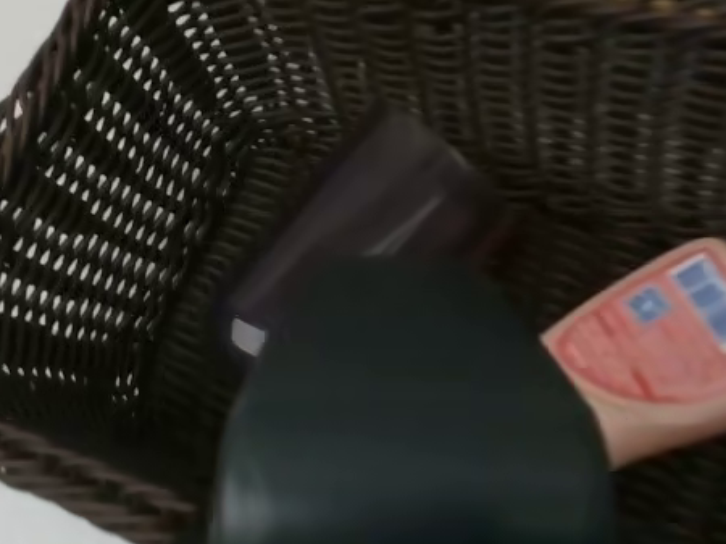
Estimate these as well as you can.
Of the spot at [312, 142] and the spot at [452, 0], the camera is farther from the spot at [312, 142].
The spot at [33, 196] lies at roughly 320 mm from the camera.
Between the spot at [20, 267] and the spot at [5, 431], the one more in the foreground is the spot at [5, 431].
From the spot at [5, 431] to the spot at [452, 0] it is 177 mm.
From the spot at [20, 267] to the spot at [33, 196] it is 24 mm.
